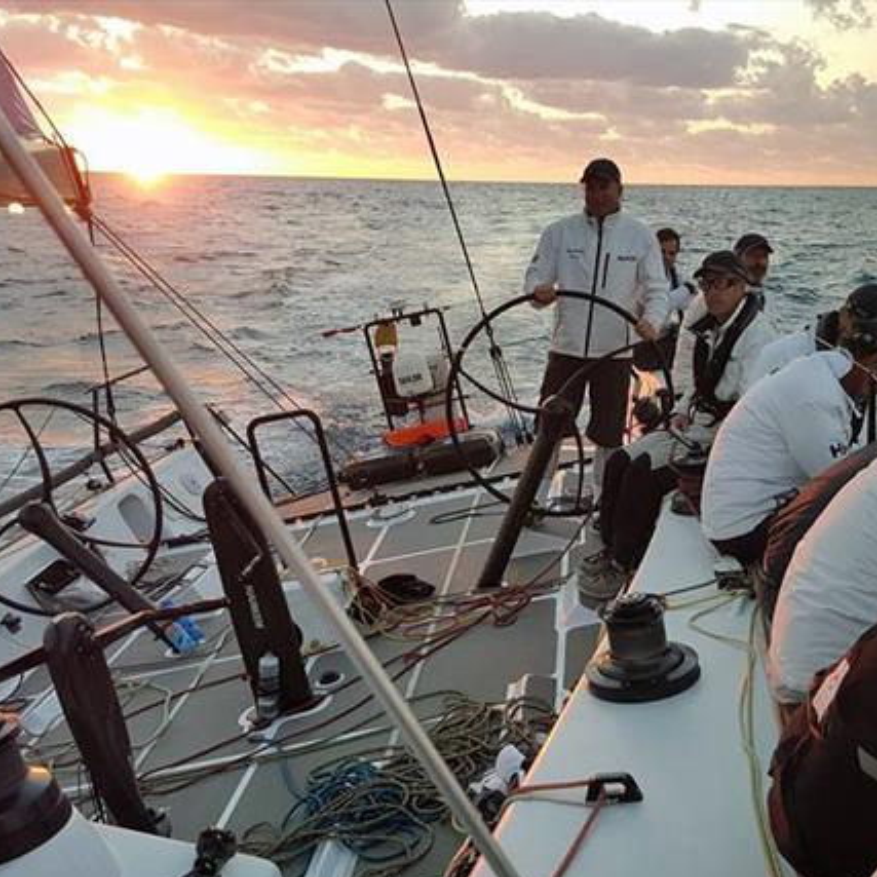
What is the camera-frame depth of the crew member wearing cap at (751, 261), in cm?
564.1
